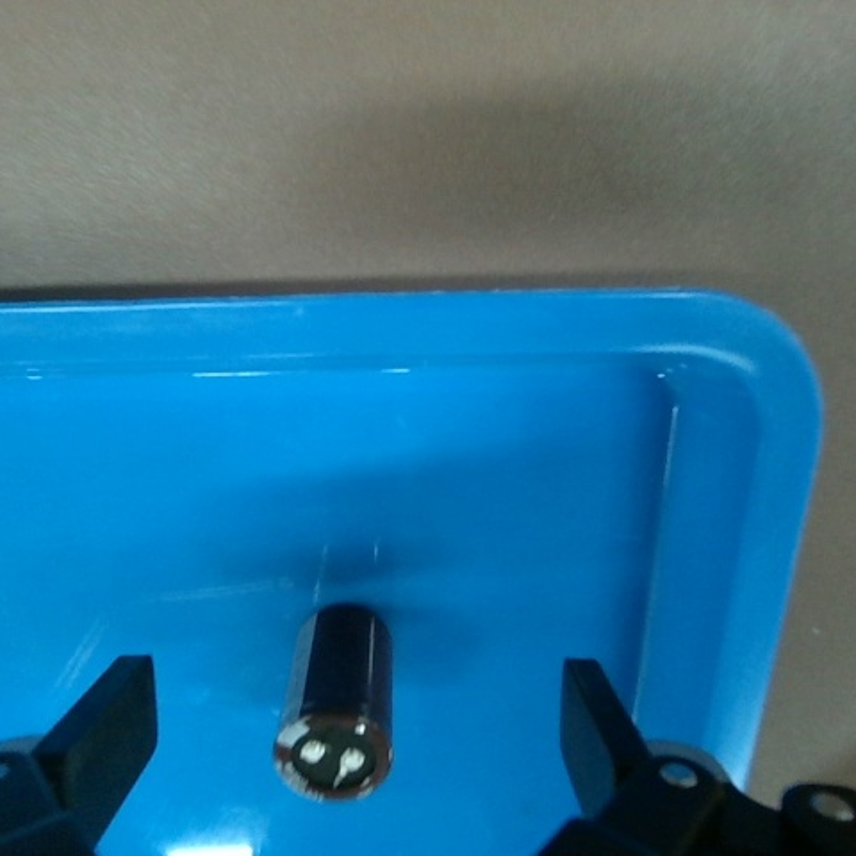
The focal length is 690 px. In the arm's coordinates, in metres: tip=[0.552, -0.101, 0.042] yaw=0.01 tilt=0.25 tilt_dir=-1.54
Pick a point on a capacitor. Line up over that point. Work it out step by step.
Capacitor: at (343, 703)
Where the gripper would land: (366, 587)
Gap right in the image ≈ -0.005 m
Gap up in the image ≈ -0.009 m
Image right, in the arm's axes = (cos(yaw), sin(yaw)) = (cos(0.01), sin(0.01)) = (1.000, 0.010)
Image up, in the arm's axes = (-sin(yaw), cos(yaw)) = (-0.010, 1.000)
Move = gap right × image right + gap up × image up = -0.005 × (1.000, 0.010) + (-0.009) × (-0.010, 1.000) = (-0.005, -0.009) m
Goal = tip + move = (0.552, -0.101) + (-0.005, -0.009) = (0.547, -0.110) m
Length of the move = √((-0.005)² + (-0.009)²) = 0.010 m
Lined up to begin with (within 0.02 m)? 0.010 < 0.02, so yes
